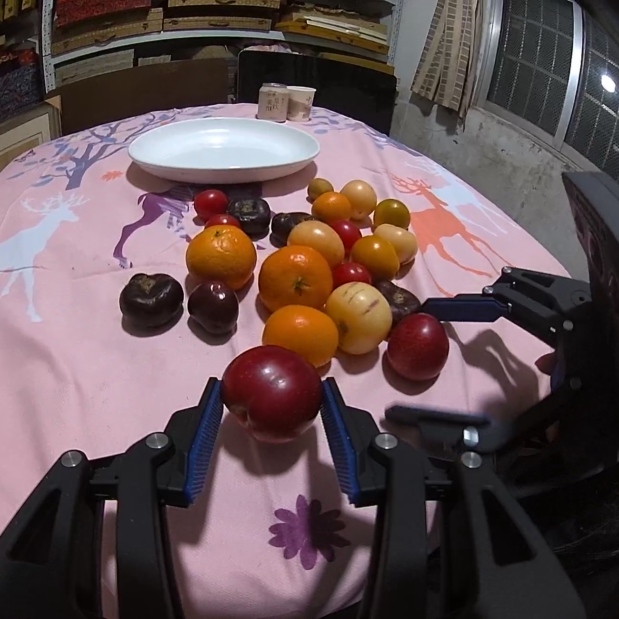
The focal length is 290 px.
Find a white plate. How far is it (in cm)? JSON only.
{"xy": [215, 151], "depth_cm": 36.8}
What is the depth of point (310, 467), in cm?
12.3
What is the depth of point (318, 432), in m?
0.137
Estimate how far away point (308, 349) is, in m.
0.143
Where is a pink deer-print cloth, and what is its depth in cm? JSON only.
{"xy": [24, 366], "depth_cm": 13.6}
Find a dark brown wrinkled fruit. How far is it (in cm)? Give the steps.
Pixel: (212, 304)
Opposite edges: (194, 289), (235, 324)
Size in pixels = √((235 - 194)² + (324 - 289)²) = 54 px
Real size ≈ 3.1 cm
Depth = focal length · real size / size in pixels = 290 · 3.1 / 54 = 16.6 cm
